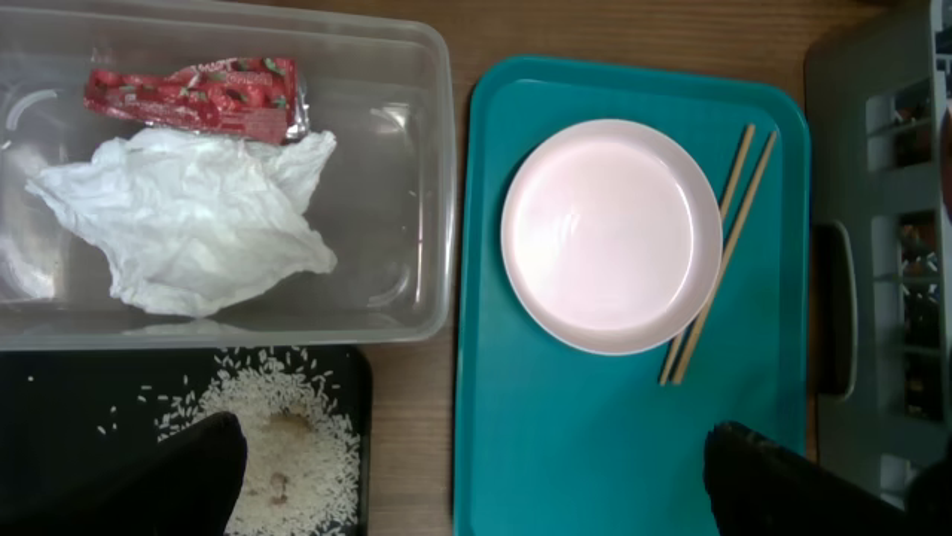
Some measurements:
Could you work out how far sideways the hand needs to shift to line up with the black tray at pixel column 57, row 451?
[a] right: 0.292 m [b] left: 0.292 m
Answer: b
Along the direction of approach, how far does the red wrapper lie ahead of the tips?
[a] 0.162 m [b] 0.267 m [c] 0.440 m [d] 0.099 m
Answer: b
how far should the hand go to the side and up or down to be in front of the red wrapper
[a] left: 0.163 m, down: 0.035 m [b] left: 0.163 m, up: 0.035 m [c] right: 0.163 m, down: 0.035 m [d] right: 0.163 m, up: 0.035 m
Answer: b
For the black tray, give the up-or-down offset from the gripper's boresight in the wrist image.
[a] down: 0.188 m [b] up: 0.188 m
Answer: a
